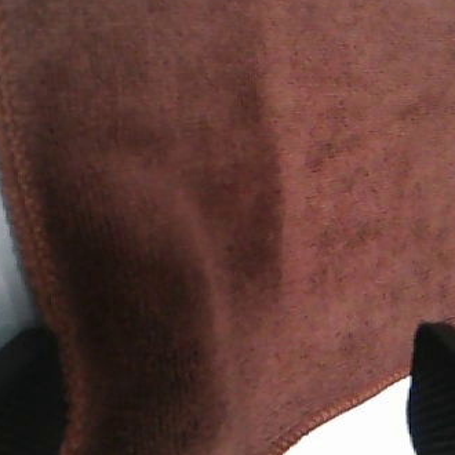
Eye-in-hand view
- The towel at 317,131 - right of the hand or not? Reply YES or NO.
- YES
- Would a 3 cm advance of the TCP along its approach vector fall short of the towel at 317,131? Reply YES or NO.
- YES
